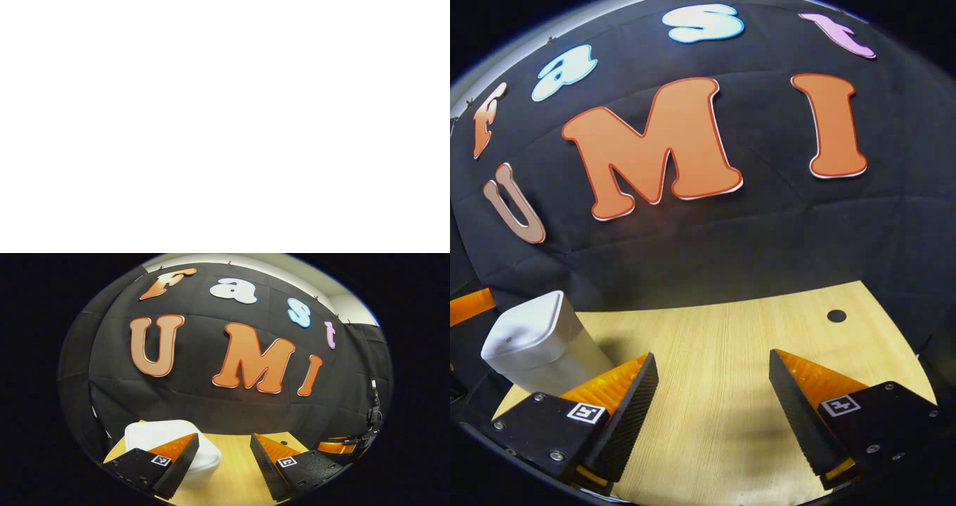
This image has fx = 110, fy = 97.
In terms of depth, which comes first from the camera: the point at (220, 467) or the point at (251, 430)? Reply in plain English.
Answer:
In the comparison between the point at (220, 467) and the point at (251, 430), the closer to the camera is the point at (220, 467).
Let me know the depth of the point at (195, 430). No need to be exact. Reply in plain English.
Answer:
The point at (195, 430) is at a depth of 34 cm.
Of the point at (210, 424) and the point at (297, 337), which has the smaller depth? Reply in plain English.
Answer:
Of the point at (210, 424) and the point at (297, 337), the camera is closer to the point at (297, 337).
